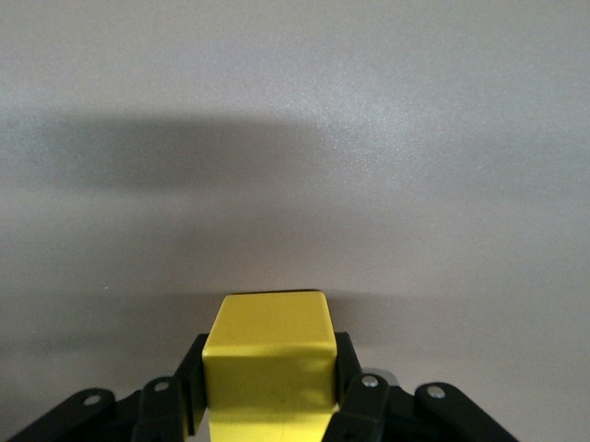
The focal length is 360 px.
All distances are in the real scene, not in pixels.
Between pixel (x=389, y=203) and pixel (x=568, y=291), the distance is 11.2 centimetres.
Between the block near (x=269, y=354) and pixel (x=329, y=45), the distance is 13.2 centimetres.
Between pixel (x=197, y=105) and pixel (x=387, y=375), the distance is 16.8 centimetres.
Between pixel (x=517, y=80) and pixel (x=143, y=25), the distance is 17.0 centimetres.
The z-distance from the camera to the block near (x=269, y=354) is 13.0 centimetres.
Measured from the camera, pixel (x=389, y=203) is 17.3 centimetres away.
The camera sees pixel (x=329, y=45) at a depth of 15.7 centimetres.
